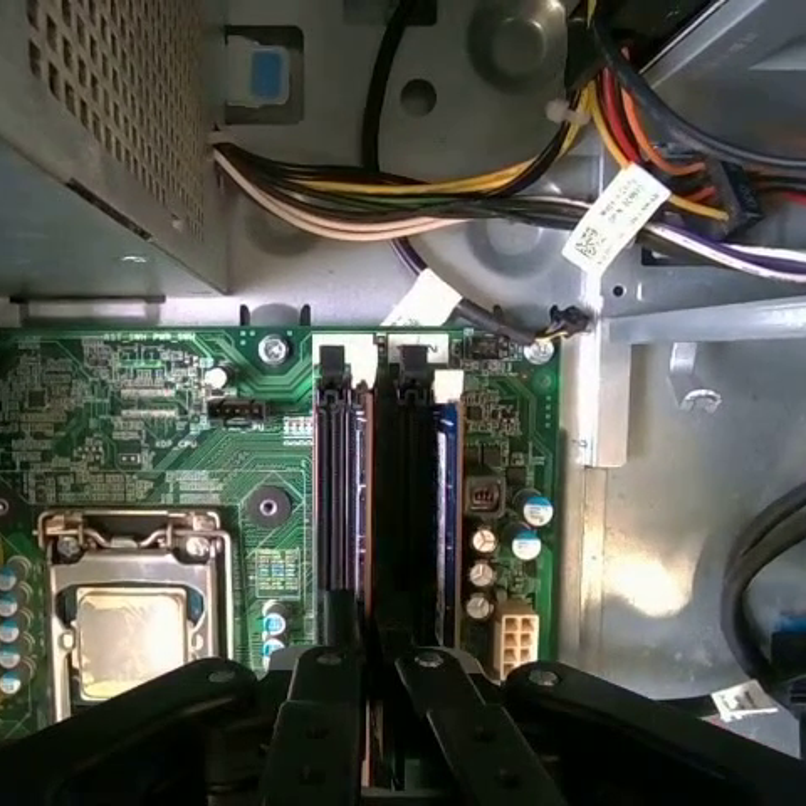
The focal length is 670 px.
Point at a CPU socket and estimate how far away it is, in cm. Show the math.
Position in the image: (141, 580)
Edges: (50, 615), (232, 598)
Size in pixels = sqrt((232 - 50)**2 + (615 - 598)**2) = 183 px
Actual size ~ 5.0 cm
Distance = focal length * actual size / size in pixels = 670 * 5.0 / 183 = 18.3 cm
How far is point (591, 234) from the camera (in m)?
0.155
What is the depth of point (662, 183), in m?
0.151
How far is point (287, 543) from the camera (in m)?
0.185
